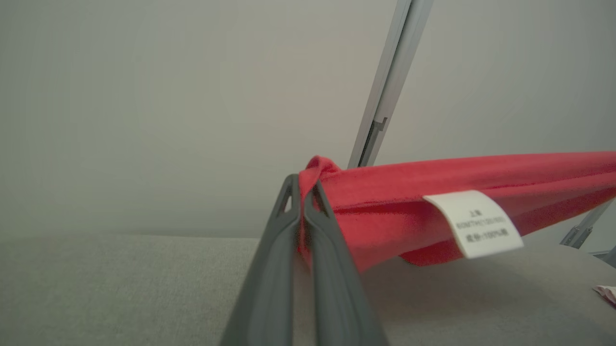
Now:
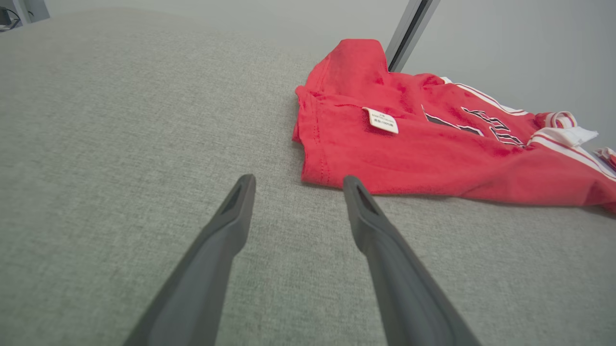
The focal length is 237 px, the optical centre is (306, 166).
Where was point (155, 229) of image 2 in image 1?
out of view
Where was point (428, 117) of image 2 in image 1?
out of view
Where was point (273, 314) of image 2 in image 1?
out of view
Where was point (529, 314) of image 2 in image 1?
out of view
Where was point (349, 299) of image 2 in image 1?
out of view
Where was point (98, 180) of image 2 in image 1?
out of view
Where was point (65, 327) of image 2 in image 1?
out of view
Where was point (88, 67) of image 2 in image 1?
out of view
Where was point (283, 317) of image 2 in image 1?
out of view
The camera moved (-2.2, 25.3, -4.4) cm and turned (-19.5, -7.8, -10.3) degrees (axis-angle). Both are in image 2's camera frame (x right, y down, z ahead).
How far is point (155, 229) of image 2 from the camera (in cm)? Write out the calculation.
Match in image 1: out of view, so can't triangulate
Depth by eye ~ 12.0 cm
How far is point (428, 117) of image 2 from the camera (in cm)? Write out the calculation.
Match in image 1: out of view, so can't triangulate
Depth by eye ~ 25.3 cm
